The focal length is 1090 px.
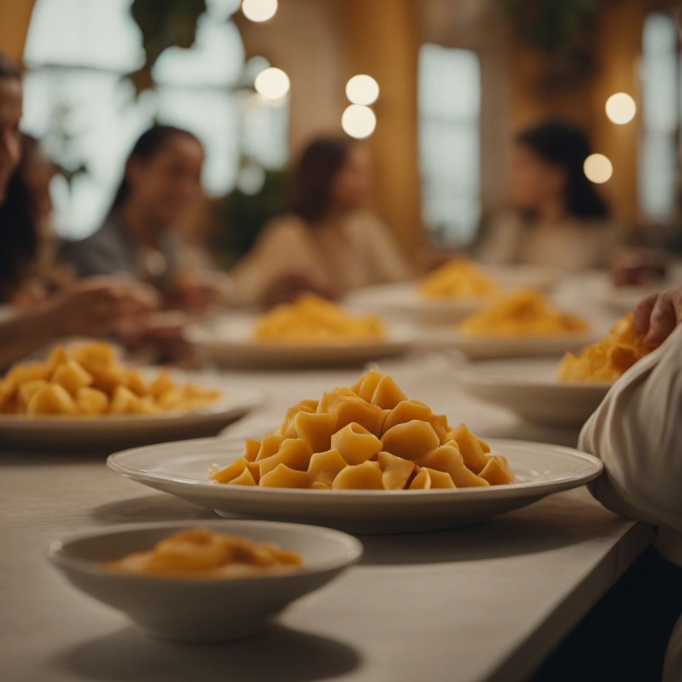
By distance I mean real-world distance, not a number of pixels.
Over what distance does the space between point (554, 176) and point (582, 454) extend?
18.9 feet

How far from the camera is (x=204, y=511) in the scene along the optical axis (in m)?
0.99

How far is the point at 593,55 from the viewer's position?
9654mm

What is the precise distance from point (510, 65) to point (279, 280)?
6.83 metres

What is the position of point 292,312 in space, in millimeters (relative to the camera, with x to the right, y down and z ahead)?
(-106, -63, 2403)

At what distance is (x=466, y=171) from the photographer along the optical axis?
976 centimetres

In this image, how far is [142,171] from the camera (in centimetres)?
398

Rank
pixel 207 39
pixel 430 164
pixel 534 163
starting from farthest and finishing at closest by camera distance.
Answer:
pixel 430 164 → pixel 207 39 → pixel 534 163

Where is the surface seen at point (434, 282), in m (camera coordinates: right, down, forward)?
(0.29, -0.18, 3.39)

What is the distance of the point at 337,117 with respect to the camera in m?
8.37

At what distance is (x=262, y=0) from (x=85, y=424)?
318 cm

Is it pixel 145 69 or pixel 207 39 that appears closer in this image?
pixel 145 69

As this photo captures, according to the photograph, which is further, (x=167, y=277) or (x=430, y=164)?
(x=430, y=164)

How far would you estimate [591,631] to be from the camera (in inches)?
54.2

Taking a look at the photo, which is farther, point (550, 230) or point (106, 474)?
point (550, 230)

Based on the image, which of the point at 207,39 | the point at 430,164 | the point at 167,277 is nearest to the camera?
the point at 167,277

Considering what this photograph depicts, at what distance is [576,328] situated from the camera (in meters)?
2.24

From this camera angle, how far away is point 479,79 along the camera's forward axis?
9.70 m

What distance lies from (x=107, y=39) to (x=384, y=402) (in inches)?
281

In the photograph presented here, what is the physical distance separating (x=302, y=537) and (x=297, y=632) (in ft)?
0.20

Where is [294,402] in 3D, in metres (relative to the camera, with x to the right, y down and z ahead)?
(-0.07, 0.10, 1.74)

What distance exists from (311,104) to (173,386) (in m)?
7.01

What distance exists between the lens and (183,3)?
2.24m
